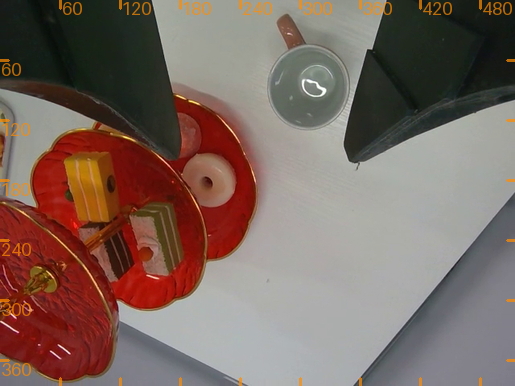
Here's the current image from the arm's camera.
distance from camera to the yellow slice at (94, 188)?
Around 298 millimeters.
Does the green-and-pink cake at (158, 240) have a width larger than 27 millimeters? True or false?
True.
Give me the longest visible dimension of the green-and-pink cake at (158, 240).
Around 74 millimeters.
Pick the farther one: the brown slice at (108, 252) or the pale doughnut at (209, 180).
The pale doughnut.
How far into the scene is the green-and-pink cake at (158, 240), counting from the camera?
Around 294 millimeters.
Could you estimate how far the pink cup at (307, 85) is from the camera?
Around 308 millimeters.
